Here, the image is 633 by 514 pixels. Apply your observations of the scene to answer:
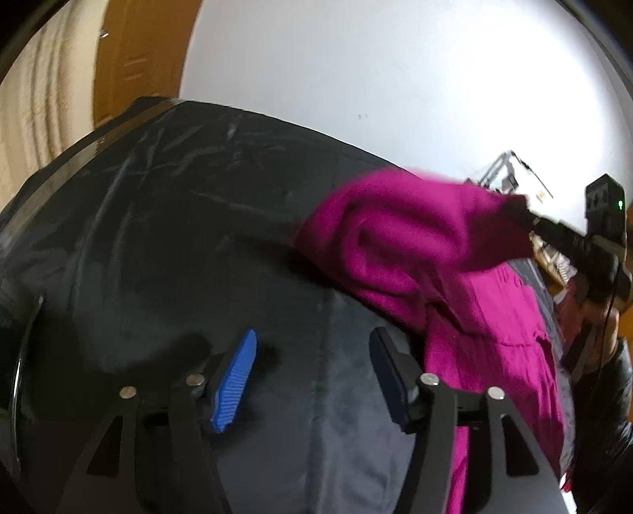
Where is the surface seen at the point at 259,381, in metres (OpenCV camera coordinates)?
(-0.032, 0.071, 0.138)

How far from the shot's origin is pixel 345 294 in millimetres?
202

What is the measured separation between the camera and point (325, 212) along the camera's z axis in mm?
167

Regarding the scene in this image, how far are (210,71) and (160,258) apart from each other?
1.583 metres

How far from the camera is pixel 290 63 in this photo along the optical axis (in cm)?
102.9

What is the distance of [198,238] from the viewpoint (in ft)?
0.601

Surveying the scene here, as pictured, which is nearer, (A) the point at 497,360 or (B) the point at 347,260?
(B) the point at 347,260

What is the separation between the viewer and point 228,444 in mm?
106

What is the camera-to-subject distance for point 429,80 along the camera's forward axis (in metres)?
0.998

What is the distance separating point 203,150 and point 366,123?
1376 millimetres

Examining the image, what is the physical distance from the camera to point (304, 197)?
0.872 feet

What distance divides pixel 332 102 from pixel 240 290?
1.468 meters

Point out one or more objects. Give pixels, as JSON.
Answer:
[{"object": "magenta knit garment", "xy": [427, 253]}]

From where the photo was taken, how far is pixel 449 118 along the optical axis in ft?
3.804

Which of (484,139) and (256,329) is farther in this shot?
(484,139)

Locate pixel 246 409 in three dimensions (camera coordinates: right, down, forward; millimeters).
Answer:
(-38, 84, 125)

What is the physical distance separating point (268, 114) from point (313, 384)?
5.154 ft

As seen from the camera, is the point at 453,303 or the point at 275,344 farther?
the point at 453,303
